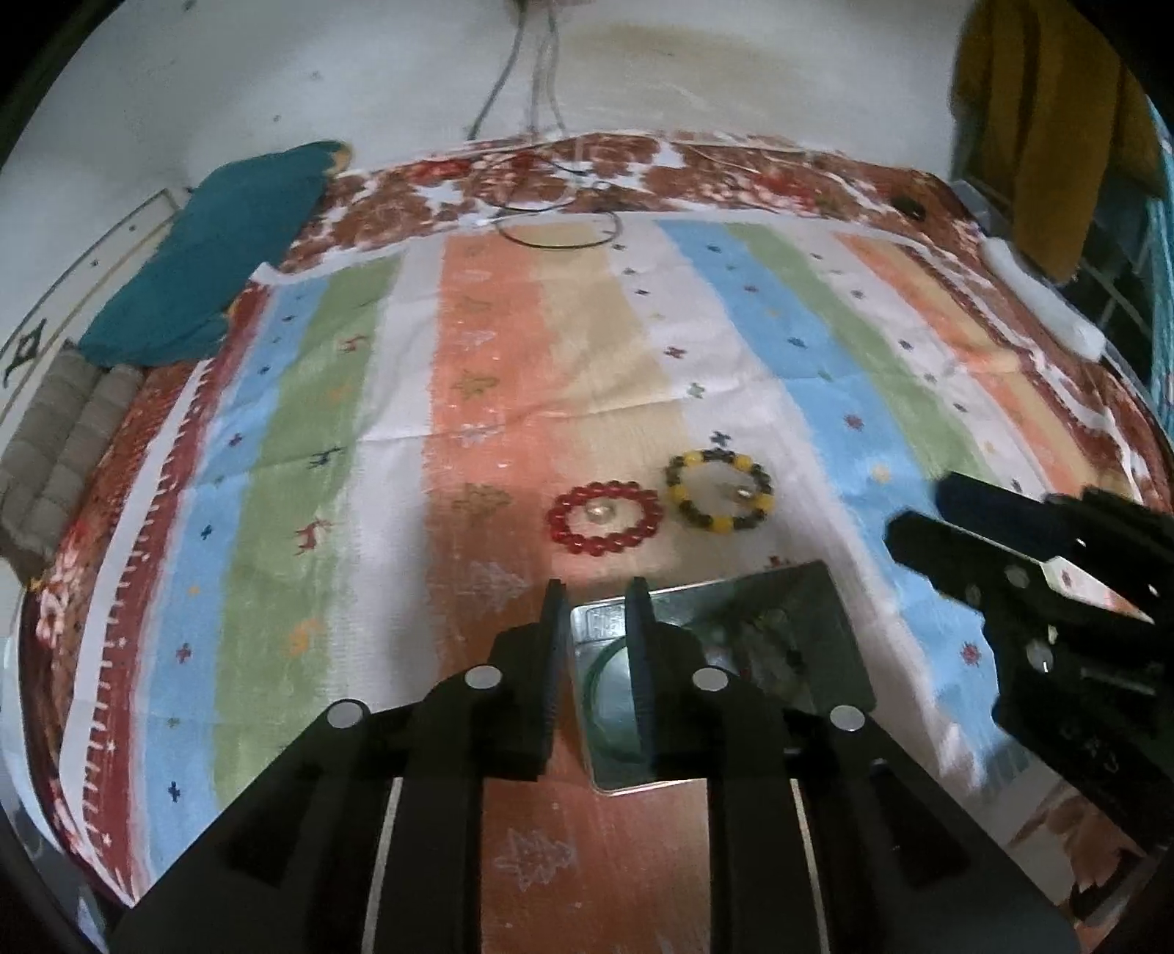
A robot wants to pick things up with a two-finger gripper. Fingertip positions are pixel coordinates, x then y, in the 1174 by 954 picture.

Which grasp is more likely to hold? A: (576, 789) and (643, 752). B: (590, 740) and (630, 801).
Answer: A

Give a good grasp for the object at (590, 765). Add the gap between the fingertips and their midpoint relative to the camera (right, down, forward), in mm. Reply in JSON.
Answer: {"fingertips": [[557, 760], [615, 727]], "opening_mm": 32, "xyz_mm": [-4, 124, 190]}

